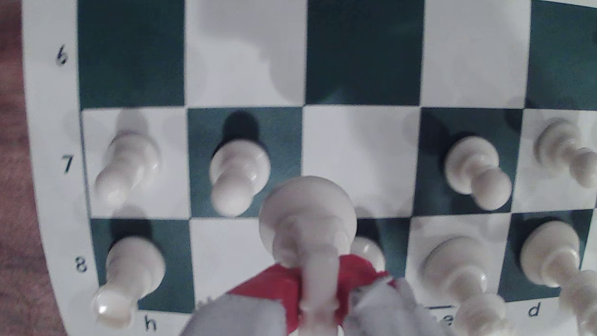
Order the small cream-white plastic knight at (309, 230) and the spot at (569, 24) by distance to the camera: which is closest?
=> The small cream-white plastic knight at (309, 230).
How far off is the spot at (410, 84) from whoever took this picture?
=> 0.175 meters.
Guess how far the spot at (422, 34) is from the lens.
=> 0.170 meters.
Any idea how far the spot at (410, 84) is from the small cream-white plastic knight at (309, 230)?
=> 0.078 meters.
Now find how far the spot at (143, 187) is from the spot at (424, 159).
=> 0.090 meters.
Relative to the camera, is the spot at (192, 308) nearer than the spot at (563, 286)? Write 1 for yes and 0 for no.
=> 0
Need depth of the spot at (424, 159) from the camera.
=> 0.182 meters.
